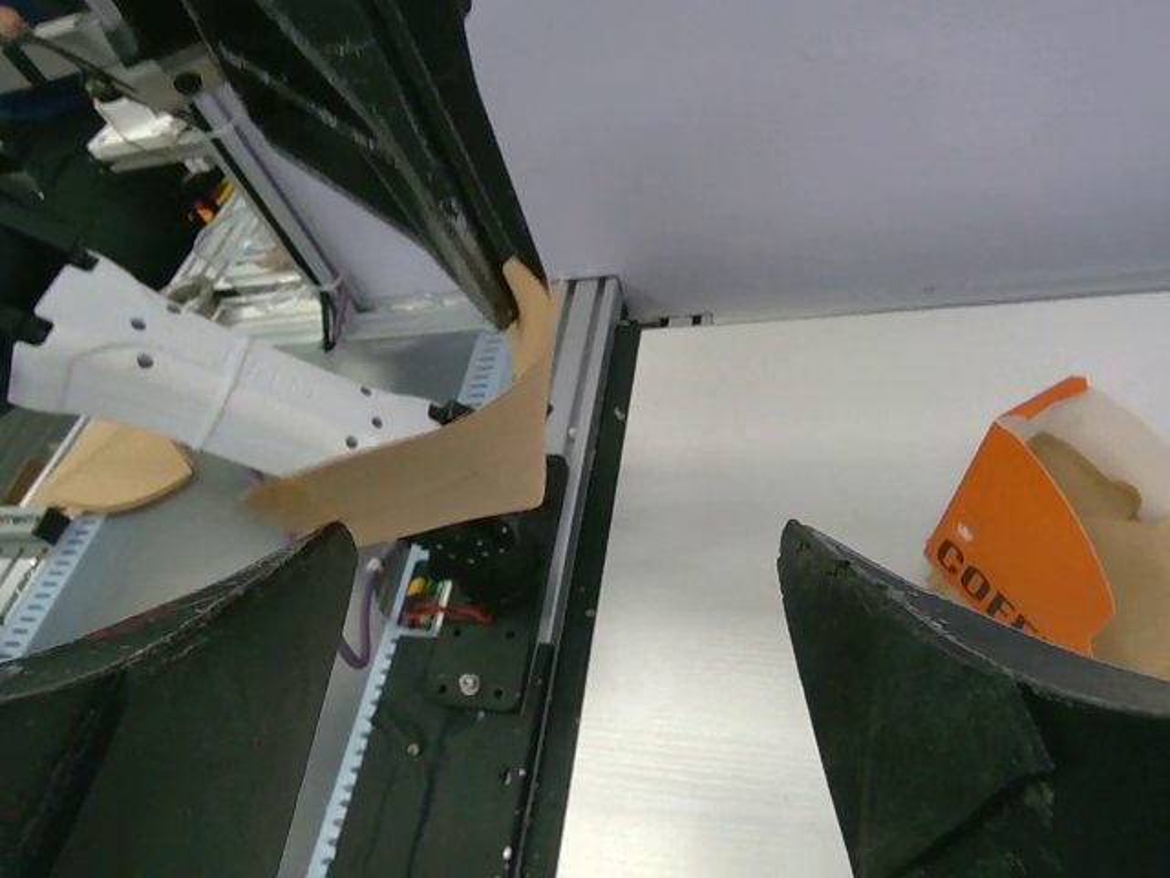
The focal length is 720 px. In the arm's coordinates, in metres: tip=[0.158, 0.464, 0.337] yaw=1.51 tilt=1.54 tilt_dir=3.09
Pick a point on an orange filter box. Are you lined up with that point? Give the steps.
Orange filter box: at (1017, 520)
Spot straight below the gripper: (707, 832)
Error right in the picture ≈ 0.176 m
Error up in the picture ≈ 0.114 m
Picture right, in the arm's axes = (cos(yaw), sin(yaw)) = (cos(1.51), sin(1.51)) = (0.061, 0.998)
Picture up, in the arm's axes = (-sin(yaw), cos(yaw)) = (-0.998, 0.061)
Move = error right × picture right + error up × picture up = 0.176 × (0.061, 0.998) + 0.114 × (-0.998, 0.061) = (-0.103, 0.183) m
New position = tip + move = (0.158, 0.464) + (-0.103, 0.183) = (0.055, 0.647) m
Length of the move = √((-0.103)² + 0.183²) = 0.210 m
Lined up (within 0.02 m)? 0.210 ≥ 0.02, so no
